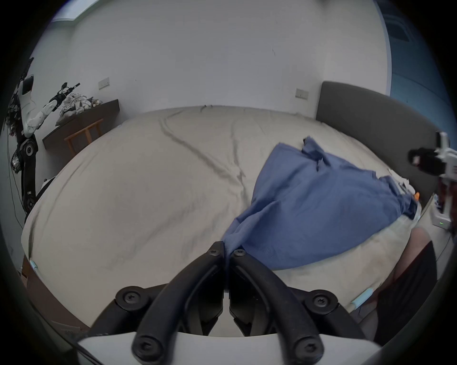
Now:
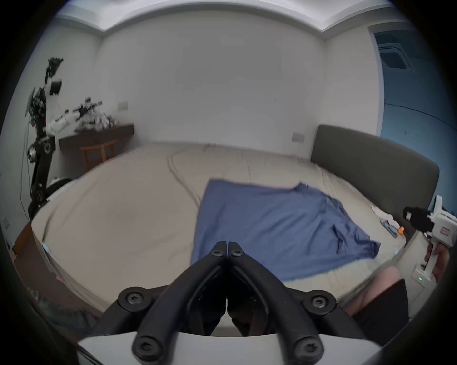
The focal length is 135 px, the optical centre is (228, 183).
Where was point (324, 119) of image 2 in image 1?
[328, 76]
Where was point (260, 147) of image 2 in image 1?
[262, 105]
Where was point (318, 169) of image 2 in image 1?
[327, 127]
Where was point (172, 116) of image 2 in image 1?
[160, 82]
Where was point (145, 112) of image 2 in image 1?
[129, 83]
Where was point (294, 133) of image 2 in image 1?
[298, 89]
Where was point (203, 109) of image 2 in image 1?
[194, 69]
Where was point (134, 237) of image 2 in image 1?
[126, 227]
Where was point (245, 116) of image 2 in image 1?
[243, 73]
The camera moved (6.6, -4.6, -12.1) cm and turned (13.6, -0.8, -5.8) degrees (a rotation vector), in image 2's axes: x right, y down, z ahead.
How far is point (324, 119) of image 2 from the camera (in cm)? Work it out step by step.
Match in image 1: (328, 76)
Lens distortion: too large to triangulate
Depth by eye ≈ 133.6 cm
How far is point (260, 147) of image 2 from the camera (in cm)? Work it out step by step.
Match in image 1: (262, 105)
Lens distortion: too large to triangulate
Depth by eye ≈ 149.6 cm
